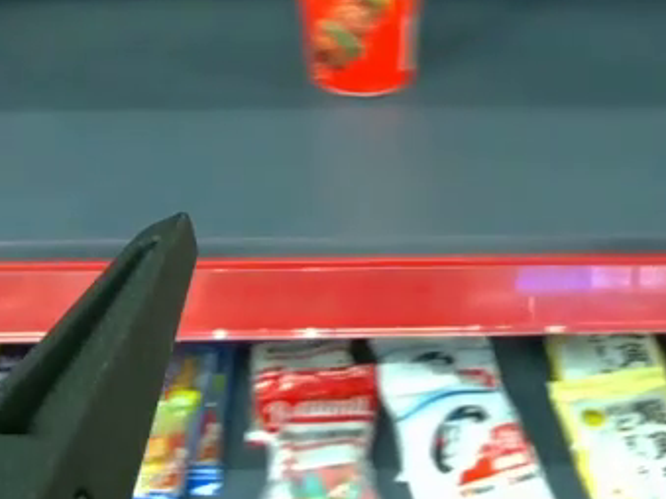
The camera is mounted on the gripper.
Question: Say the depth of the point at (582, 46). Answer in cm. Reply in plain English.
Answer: Its depth is about 42.4cm.

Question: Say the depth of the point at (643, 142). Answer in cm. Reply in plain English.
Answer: Its depth is about 34.0cm.

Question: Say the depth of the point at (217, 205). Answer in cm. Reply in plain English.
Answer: Its depth is about 32.0cm.

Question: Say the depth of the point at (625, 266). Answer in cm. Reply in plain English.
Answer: Its depth is about 28.0cm.

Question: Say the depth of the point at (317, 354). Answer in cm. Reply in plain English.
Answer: Its depth is about 67.9cm.

